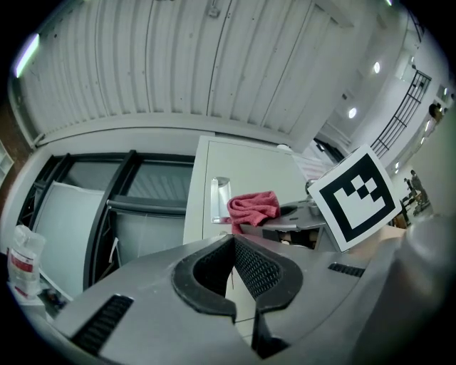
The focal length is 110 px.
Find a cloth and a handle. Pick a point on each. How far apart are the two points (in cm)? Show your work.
Cloth: at (253, 207), depth ~ 14.1 cm
Handle: at (219, 199), depth ~ 21.3 cm
Difference across the image ~ 5.2 cm
Depth difference = 21.3 - 14.1 = 7.2 cm
Distance = sqrt(difference across the image**2 + depth difference**2) = sqrt(5.2**2 + 7.2**2) = 8.9 cm
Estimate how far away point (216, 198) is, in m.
0.212
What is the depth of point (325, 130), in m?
3.324
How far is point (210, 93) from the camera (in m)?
0.979
